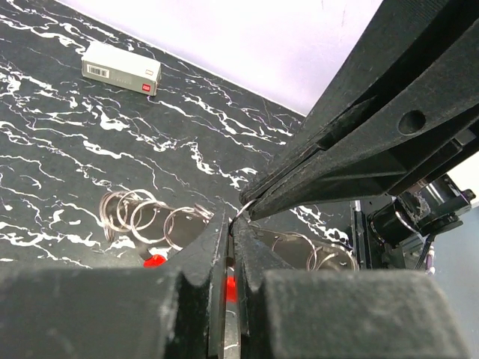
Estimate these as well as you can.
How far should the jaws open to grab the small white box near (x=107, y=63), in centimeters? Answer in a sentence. The small white box near (x=107, y=63) has a width of 6.0 centimeters.
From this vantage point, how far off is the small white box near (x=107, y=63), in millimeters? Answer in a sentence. The estimated depth of the small white box near (x=107, y=63) from the camera is 449 millimeters.
